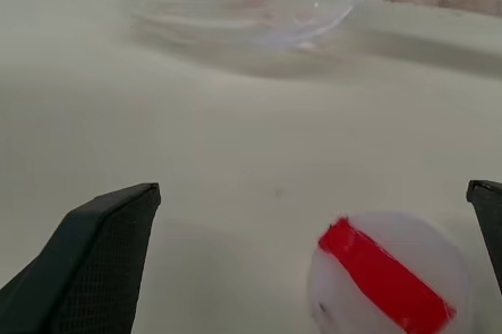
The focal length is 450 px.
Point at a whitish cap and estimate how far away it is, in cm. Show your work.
Position in the image: (389, 297)
Edge pixels: (310, 305), (470, 294)
Size in pixels = sqrt((470 - 310)^2 + (305 - 294)^2) = 160 px
Real size: about 3.6 cm
Distance from the camera = focal length * real size / size in pixels = 450 * 3.6 / 160 = 10.1 cm
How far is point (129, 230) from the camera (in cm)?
8.2
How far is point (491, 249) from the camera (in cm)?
9.0
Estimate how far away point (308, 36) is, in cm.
17.3
